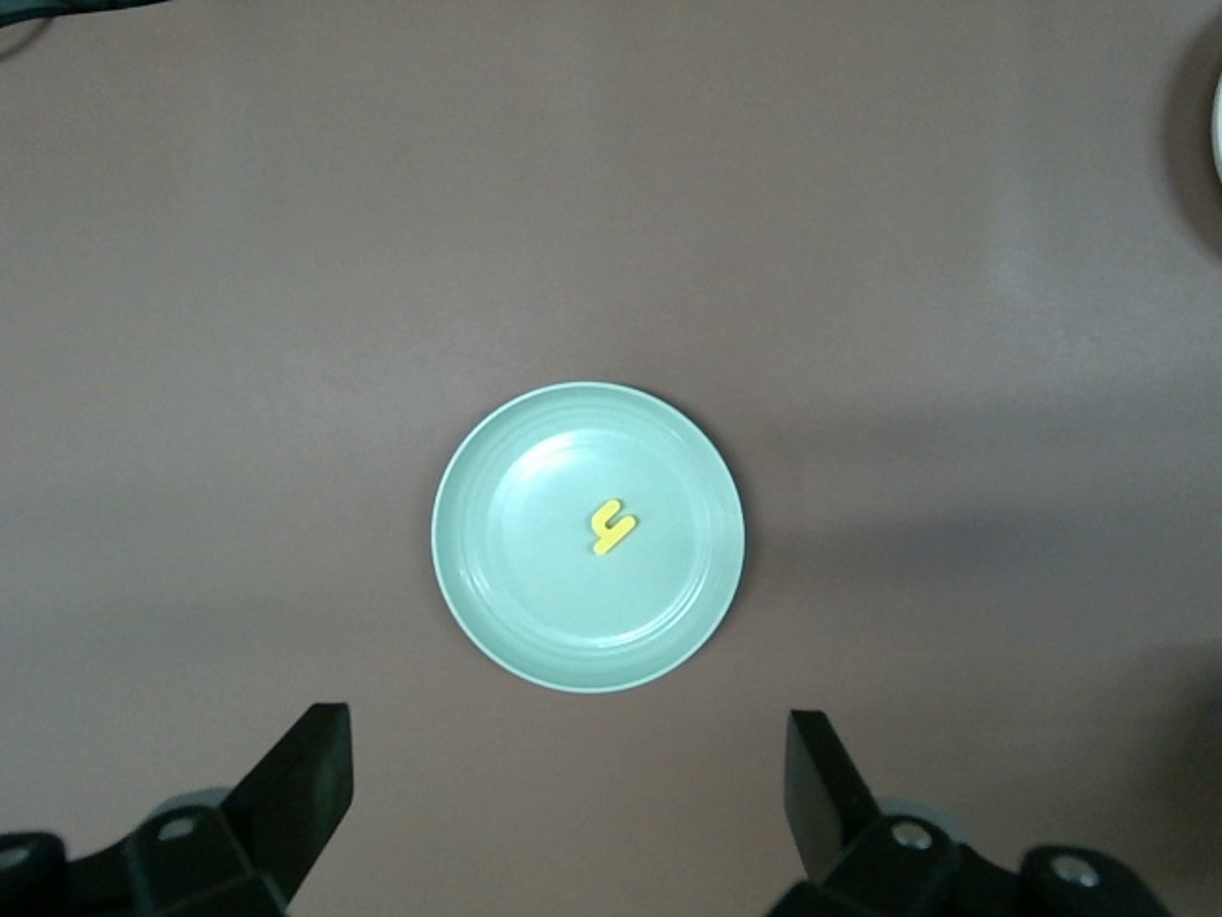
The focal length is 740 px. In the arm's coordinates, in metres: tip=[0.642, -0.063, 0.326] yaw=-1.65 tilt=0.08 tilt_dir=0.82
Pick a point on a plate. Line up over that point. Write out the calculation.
Plate: pixel (592, 543)
Spot straight below the gripper: (631, 541)
Offset right in the image: about -0.026 m
Offset up in the image: about -0.001 m
Image right, in the arm's axes = (cos(yaw), sin(yaw)) = (cos(-1.65), sin(-1.65)) = (-0.079, -0.997)
Image up, in the arm's axes = (-sin(yaw), cos(yaw)) = (0.997, -0.079)
Move = offset right * image right + offset up * image up = -0.026 * (-0.079, -0.997) + (-0.001) * (0.997, -0.079) = (0.001, 0.026) m
Target = tip + move = (0.642, -0.063) + (0.001, 0.026) = (0.643, -0.037) m
Distance to move = sqrt(0.001^2 + 0.026^2) = 0.026 m
Lined up before moving (within 0.02 m)? 0.026 >= 0.02, so no
